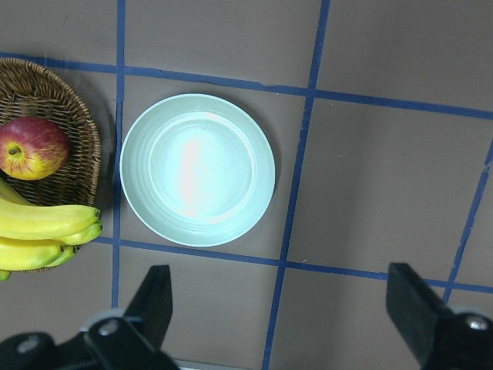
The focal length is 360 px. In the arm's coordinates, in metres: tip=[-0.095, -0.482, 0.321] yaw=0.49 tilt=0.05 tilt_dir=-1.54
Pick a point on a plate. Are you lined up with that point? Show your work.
Plate: at (198, 169)
Where the gripper would land: (272, 155)
Offset right in the image ≈ -0.097 m
Offset up in the image ≈ -0.021 m
Image right, in the arm's axes = (cos(yaw), sin(yaw)) = (cos(0.49), sin(0.49)) = (0.882, 0.471)
Image up, in the arm's axes = (-sin(yaw), cos(yaw)) = (-0.471, 0.882)
Move = offset right × image right + offset up × image up = -0.097 × (0.882, 0.471) + (-0.021) × (-0.471, 0.882) = (-0.076, -0.064) m
Goal = tip + move = (-0.095, -0.482) + (-0.076, -0.064) = (-0.171, -0.546) m
Length of the move = √((-0.076)² + (-0.064)²) = 0.099 m
Lined up (within 0.02 m)? 0.099 ≥ 0.02, so no
